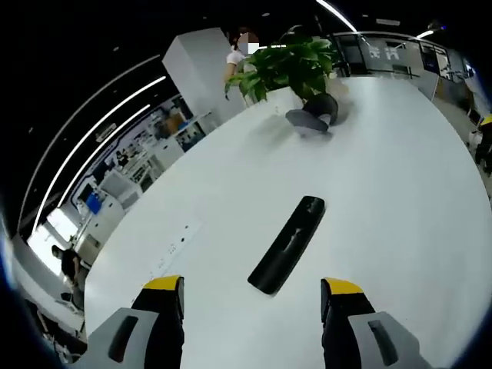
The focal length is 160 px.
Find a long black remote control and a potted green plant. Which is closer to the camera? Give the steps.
Long black remote control: pixel (290, 243), depth ≈ 20.0 cm
Potted green plant: pixel (290, 65), depth ≈ 31.7 cm
Compare the depths: 20.0 < 31.7
Closer: long black remote control
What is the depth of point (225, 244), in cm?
25.6
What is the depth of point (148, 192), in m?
0.671
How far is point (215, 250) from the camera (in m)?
0.254
